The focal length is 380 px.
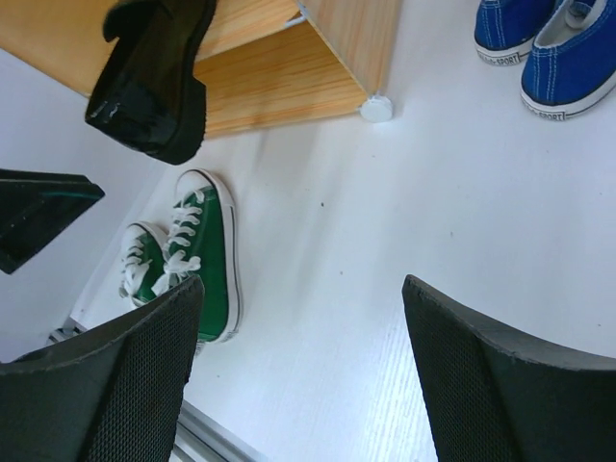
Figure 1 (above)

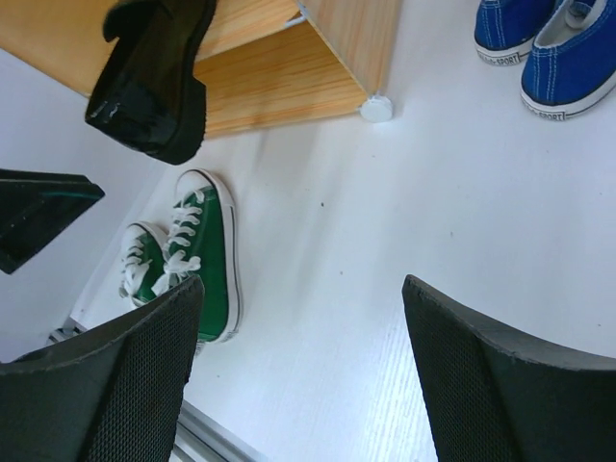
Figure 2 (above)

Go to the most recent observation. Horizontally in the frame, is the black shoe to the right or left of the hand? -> left
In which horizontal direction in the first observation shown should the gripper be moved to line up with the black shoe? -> left
